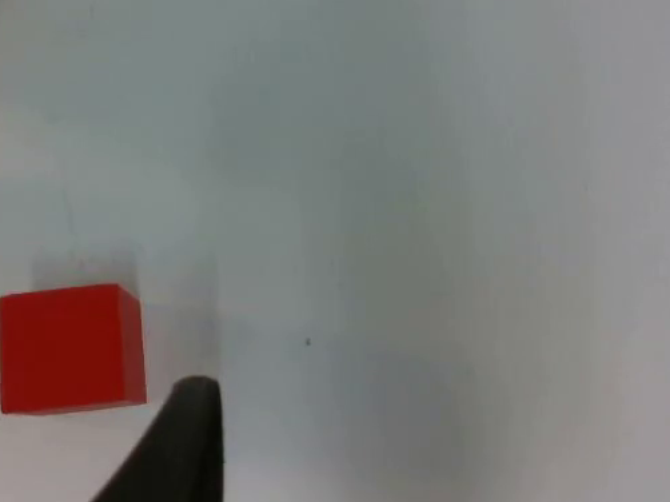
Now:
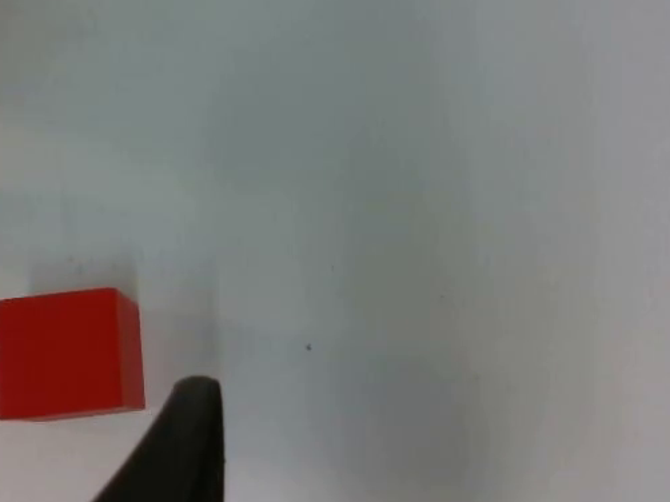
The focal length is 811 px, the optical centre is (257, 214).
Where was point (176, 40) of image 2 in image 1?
[177, 39]
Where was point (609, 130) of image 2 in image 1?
[603, 128]
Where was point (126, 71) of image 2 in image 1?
[127, 70]
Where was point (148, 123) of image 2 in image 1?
[149, 121]
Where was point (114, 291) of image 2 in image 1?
[115, 287]
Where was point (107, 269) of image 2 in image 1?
[108, 265]
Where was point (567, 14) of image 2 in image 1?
[563, 14]
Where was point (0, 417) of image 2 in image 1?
[4, 411]
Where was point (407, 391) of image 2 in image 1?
[405, 386]
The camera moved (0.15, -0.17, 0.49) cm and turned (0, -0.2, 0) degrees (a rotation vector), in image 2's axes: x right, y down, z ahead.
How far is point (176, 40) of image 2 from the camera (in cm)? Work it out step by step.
Match in image 1: (177, 39)
Lens distortion: small
Corrected for the turn = (177, 39) rotated by (0, 0.2, 0) degrees = (180, 39)
Disparity in x = 180 − 176 = 4 px, too small to triangulate
Depth by eye ≈ 41.9 cm
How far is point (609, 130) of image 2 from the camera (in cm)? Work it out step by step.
Match in image 1: (603, 128)
Lens distortion: small
Corrected for the turn = (603, 128) rotated by (0, 0.2, 0) degrees = (606, 128)
Disparity in x = 606 − 609 = -3 px, too small to triangulate
Depth by eye ≈ 39.6 cm
